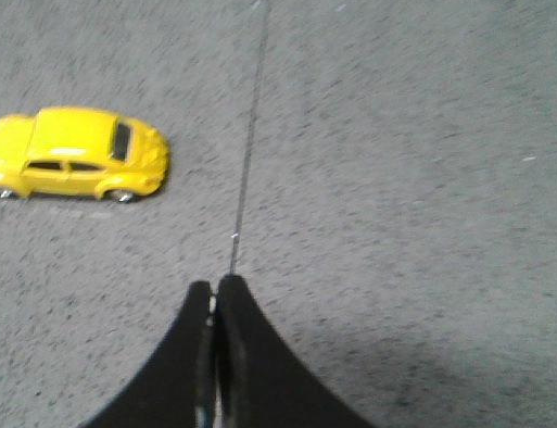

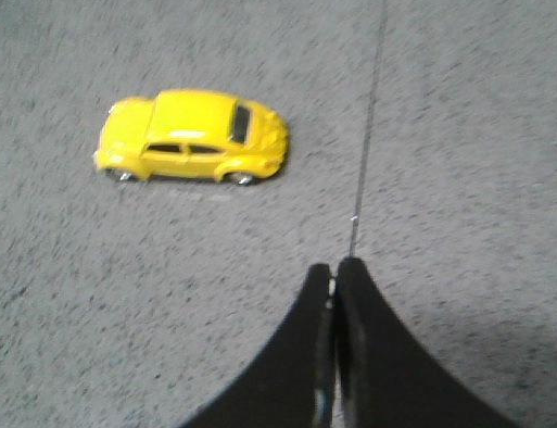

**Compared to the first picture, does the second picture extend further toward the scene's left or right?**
left

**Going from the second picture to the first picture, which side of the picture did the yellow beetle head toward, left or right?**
left

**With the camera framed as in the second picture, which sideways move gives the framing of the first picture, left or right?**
right

